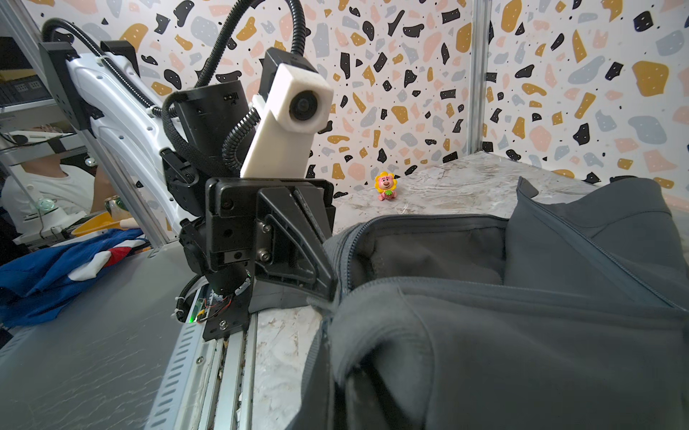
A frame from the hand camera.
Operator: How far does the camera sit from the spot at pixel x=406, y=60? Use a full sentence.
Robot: Looking through the camera, the spot at pixel x=406, y=60 is about 68cm away.
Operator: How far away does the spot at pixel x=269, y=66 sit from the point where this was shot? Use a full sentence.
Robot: The camera's distance to the spot at pixel x=269, y=66 comes out to 15cm.
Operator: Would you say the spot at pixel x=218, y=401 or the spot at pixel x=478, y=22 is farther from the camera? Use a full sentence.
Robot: When the spot at pixel x=218, y=401 and the spot at pixel x=478, y=22 are compared by camera distance, the farther is the spot at pixel x=478, y=22.
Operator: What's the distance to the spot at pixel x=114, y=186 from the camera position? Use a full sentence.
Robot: The spot at pixel x=114, y=186 has a depth from the camera of 59cm.
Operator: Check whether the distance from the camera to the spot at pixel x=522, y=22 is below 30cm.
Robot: Nope.
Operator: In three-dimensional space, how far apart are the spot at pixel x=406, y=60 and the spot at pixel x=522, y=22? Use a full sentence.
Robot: The distance separating the spot at pixel x=406, y=60 and the spot at pixel x=522, y=22 is roughly 27cm.
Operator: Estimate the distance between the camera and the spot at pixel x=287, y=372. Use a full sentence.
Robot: The distance from the camera to the spot at pixel x=287, y=372 is 31cm.
